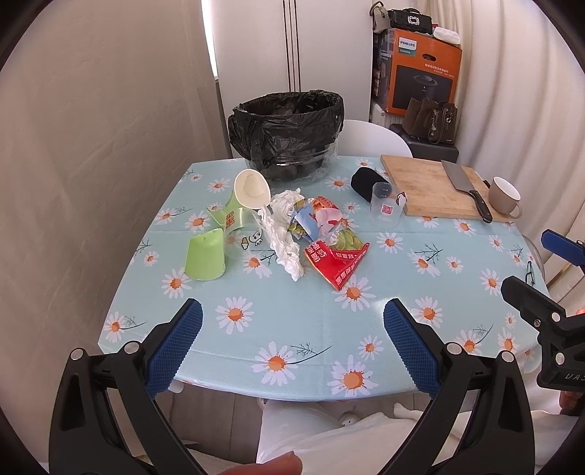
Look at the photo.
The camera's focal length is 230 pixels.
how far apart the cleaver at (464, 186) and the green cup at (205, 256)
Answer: 65.6 cm
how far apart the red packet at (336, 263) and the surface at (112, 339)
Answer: 42.5 cm
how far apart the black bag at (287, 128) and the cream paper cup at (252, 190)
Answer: 13.5 cm
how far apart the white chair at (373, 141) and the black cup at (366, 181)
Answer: 29.9 cm
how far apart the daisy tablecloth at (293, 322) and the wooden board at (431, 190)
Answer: 45.4 cm
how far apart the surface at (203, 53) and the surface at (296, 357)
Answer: 146.4 cm
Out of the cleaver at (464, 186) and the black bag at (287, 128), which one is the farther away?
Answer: The cleaver
